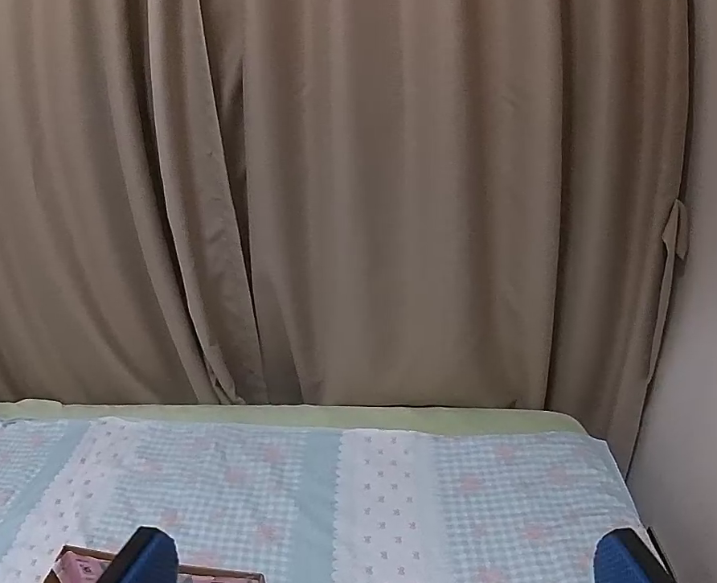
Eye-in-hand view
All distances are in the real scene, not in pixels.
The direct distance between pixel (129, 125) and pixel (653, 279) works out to 42.2in.
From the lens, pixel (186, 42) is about 32.9in away.
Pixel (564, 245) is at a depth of 37.3in.
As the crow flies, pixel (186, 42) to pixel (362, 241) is 21.2in.
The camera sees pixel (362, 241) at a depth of 36.5in.
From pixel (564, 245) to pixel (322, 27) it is 25.1in.
